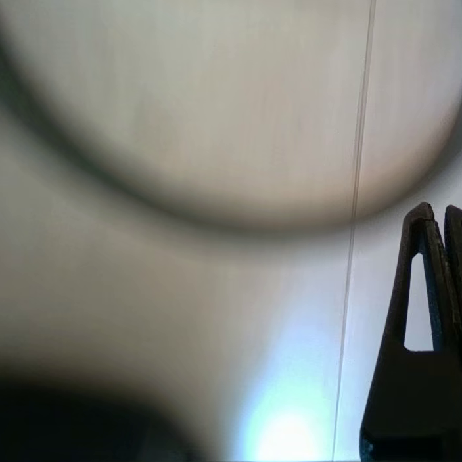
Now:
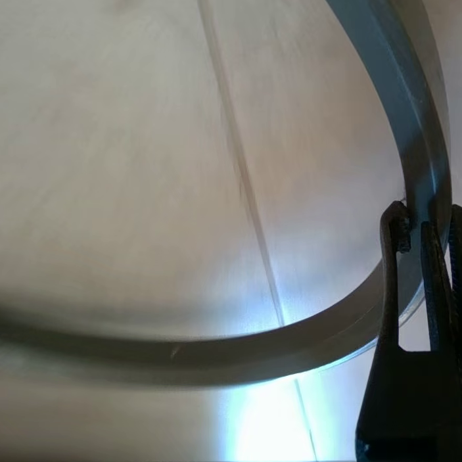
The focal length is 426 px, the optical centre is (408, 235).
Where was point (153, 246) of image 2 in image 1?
[279, 183]
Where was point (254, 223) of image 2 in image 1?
[351, 173]
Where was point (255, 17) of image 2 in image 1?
[391, 35]
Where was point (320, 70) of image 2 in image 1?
[420, 70]
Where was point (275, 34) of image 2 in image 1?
[400, 45]
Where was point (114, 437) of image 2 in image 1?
[180, 367]
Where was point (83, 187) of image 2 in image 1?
[255, 132]
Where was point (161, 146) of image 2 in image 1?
[312, 109]
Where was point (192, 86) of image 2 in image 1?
[343, 72]
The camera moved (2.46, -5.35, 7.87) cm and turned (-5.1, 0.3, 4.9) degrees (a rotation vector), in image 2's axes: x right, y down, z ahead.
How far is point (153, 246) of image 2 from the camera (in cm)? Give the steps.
Same point in image 1: (279, 183)
Lens distortion: small
Corrected for the turn = (279, 183) rotated by (5.1, -0.3, -4.9) degrees = (269, 155)
Parallax in x = 269 - 153 = 116 px
Pixels from centre = 269 - 408 = -139 px
Depth = (focal length × move right - pixels from centre × move ahead) / parallax = (426 × 2.46 - (-139) × 7.87) / 116 = (1047.96 - (-1093.93)) / 116 = 2141.89 / 116 = 18.5 cm
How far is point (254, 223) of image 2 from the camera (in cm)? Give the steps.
Same point in image 1: (351, 173)
Lens distortion: small
Corrected for the turn = (351, 173) rotated by (5.1, -0.3, -4.9) degrees = (341, 139)
Parallax in x = 341 - 254 = 87 px
Pixels from centre = 341 - 408 = -67 px
Depth = (focal length × move right - pixels from centre × move ahead) / parallax = (426 × 2.46 - (-67) × 7.87) / 87 = (1047.96 - (-527.29)) / 87 = 1575.25 / 87 = 18.1 cm
